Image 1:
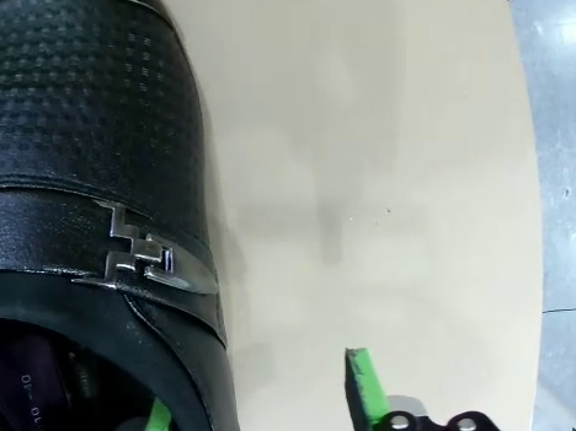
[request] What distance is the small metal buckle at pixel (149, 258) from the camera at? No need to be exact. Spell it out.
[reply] four inches
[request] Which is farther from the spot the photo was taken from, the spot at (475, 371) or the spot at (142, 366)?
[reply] the spot at (475, 371)
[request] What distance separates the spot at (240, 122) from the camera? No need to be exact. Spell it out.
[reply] seven inches
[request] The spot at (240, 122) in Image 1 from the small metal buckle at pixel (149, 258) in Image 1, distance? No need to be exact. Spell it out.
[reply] three inches
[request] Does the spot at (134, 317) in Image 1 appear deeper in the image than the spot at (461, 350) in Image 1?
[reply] no
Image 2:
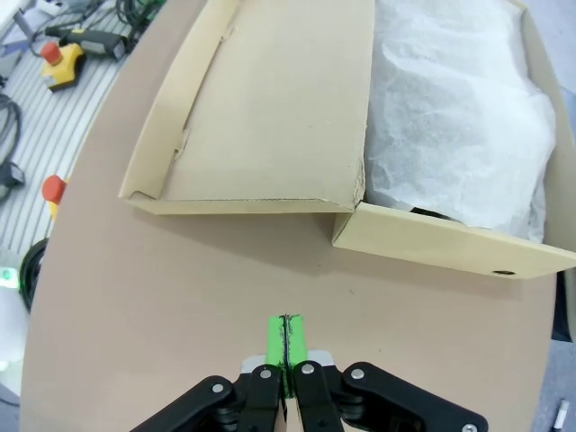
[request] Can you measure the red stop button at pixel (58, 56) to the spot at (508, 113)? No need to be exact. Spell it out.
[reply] twenty-nine inches
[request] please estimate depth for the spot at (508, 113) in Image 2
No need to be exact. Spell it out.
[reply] eight inches
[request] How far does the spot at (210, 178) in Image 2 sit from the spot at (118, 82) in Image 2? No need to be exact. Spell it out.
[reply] nine inches
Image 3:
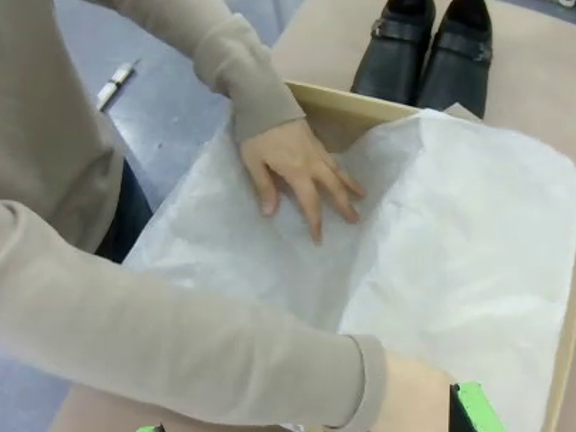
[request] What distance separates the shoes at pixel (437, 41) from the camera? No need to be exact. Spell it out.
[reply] twenty-five inches
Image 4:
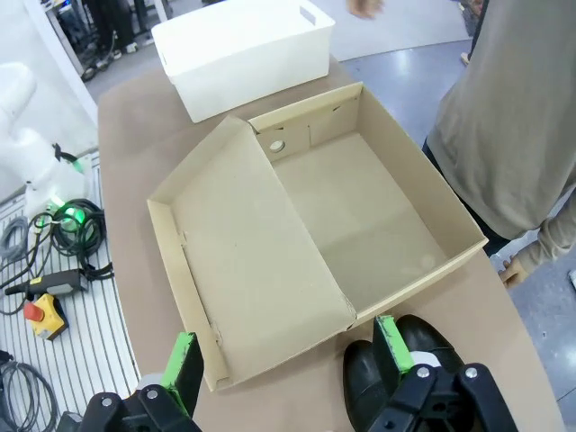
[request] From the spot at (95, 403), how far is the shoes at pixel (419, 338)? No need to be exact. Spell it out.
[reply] sixteen inches
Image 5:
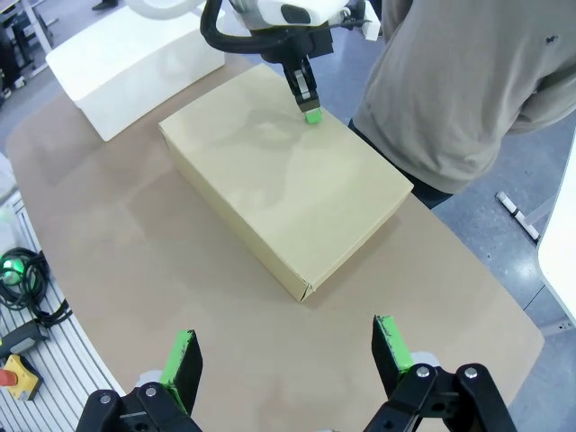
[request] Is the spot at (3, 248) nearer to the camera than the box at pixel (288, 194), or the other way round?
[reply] the box at pixel (288, 194)
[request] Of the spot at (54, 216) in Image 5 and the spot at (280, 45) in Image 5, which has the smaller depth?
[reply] the spot at (280, 45) in Image 5
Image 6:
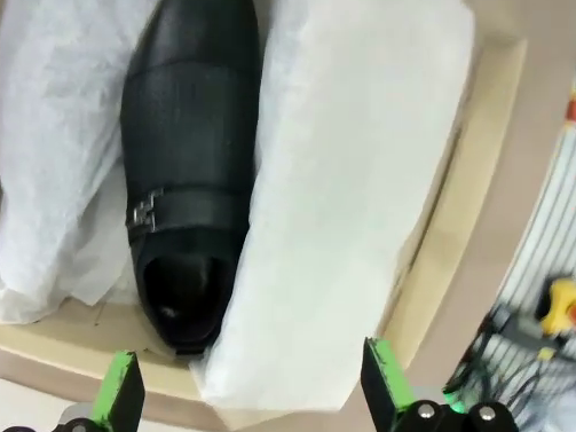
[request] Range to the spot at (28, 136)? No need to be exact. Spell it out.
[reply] nine inches
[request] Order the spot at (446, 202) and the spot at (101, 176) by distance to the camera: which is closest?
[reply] the spot at (101, 176)
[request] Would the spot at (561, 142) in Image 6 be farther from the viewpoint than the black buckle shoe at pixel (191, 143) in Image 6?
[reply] yes
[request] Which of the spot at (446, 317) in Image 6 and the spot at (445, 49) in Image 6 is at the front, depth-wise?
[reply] the spot at (445, 49) in Image 6
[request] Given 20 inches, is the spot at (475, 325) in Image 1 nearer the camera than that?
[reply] yes
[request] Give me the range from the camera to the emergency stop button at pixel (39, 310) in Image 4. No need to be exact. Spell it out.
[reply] twenty-two inches
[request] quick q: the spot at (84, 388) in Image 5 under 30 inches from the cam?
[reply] yes
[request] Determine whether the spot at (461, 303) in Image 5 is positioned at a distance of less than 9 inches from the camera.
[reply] no
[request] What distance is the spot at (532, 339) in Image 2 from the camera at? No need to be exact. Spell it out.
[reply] eleven inches
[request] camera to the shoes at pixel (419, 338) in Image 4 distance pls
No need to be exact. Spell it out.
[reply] sixteen inches
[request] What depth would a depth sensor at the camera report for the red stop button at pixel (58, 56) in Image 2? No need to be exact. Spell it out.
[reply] nineteen inches
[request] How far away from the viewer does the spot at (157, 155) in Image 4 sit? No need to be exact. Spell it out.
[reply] twenty-five inches
